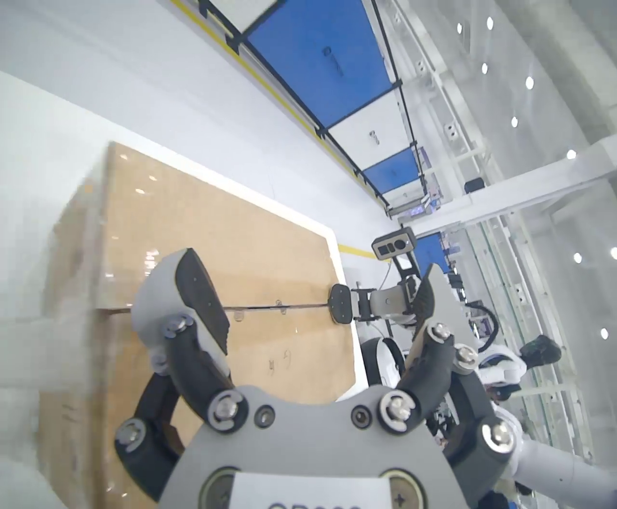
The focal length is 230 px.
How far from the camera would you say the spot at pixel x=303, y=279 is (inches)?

11.9 in

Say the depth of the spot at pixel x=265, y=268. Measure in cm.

24.7 cm

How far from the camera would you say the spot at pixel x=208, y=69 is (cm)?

146.8 cm

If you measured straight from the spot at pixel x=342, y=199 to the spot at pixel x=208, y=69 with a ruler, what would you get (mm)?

2062 mm

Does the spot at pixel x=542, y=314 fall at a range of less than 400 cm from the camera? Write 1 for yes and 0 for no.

0

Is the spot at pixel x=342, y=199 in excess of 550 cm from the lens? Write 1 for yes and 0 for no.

0

